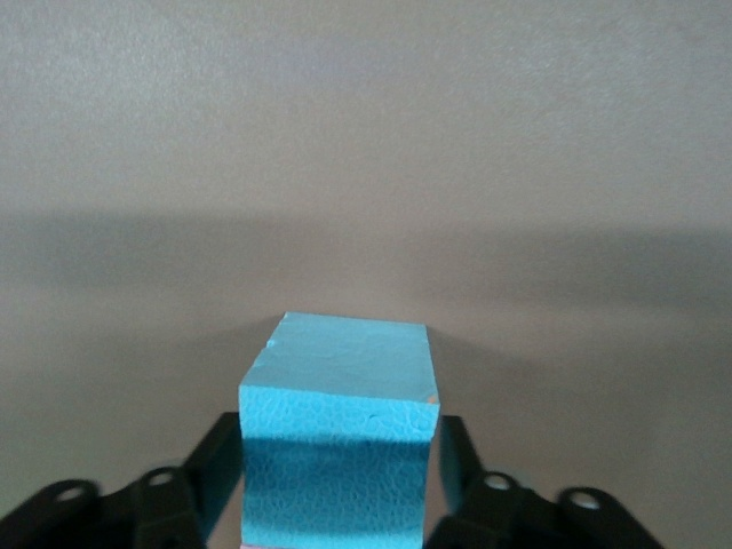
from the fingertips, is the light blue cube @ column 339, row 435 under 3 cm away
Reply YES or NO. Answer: NO
